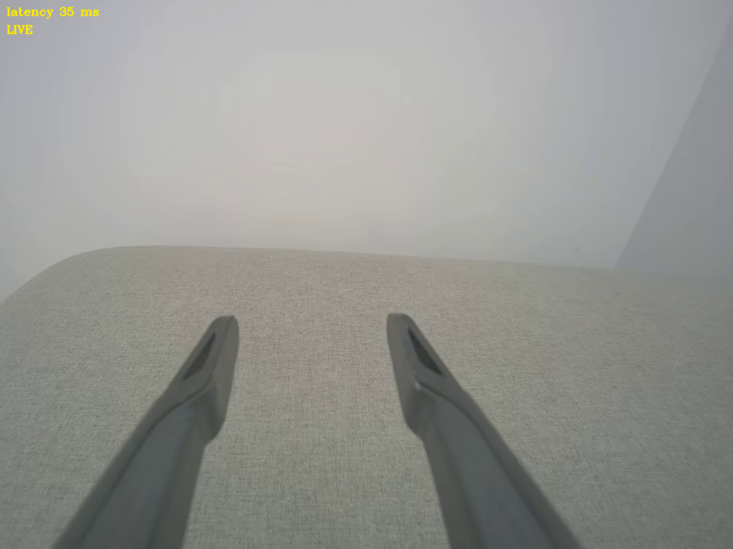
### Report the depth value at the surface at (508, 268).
52.5 centimeters

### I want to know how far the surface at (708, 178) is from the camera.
77.5 centimeters

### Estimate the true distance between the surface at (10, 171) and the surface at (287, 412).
70.6 centimeters

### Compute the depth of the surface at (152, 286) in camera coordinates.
38.5 centimeters

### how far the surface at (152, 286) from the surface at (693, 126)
93.3 centimeters

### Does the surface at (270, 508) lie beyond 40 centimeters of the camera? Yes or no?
No

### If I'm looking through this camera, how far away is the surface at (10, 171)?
56.9 centimeters

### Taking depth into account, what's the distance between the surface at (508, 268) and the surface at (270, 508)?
42.3 centimeters

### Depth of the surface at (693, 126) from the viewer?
72.1 centimeters

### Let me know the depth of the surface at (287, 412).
26.0 centimeters

